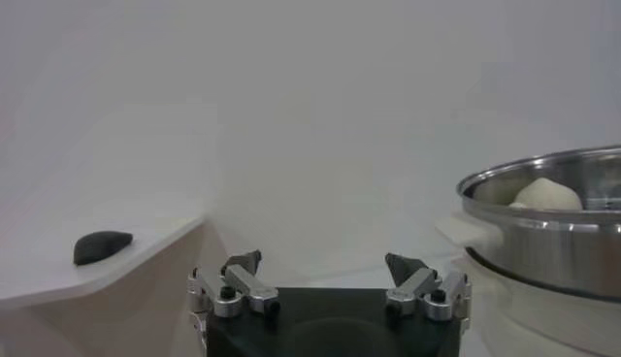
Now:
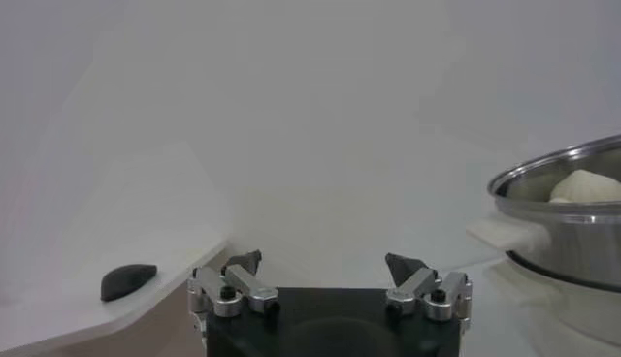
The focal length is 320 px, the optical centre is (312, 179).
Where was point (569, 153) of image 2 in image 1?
[533, 162]
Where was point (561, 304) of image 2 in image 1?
[506, 298]
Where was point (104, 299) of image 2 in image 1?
[76, 262]
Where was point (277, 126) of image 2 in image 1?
[264, 107]
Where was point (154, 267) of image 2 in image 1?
[130, 235]
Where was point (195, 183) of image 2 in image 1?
[177, 156]
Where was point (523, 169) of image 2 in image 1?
[492, 173]
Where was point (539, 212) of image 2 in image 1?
[497, 215]
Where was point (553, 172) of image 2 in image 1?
[519, 178]
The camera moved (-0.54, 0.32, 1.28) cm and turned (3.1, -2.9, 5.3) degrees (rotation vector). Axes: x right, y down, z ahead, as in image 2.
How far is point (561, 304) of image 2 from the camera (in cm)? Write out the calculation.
Same point in image 1: (506, 298)
Lens distortion: small
With the camera's turn undone = (506, 298) rotated by (-3.1, 2.9, -5.3) degrees = (545, 302)
Shift in x = 545 − 561 = -16 px
Pixels from centre = 545 − 312 = 233 px
Depth = (focal length × move right − pixels from centre × move ahead) / shift = (320 × (-0.54) − 233 × 1.28) / (-16) = (-172.8 − 298.24) / (-16) = -471.04 / (-16) = 29.4 cm
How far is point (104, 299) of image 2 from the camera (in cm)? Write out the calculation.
Same point in image 1: (76, 262)
Lens distortion: small
With the camera's turn undone = (76, 262) rotated by (-3.1, 2.9, -5.3) degrees = (106, 298)
Shift in x = 106 − 104 = 2 px, too small to triangulate
Depth ≈ 48.7 cm
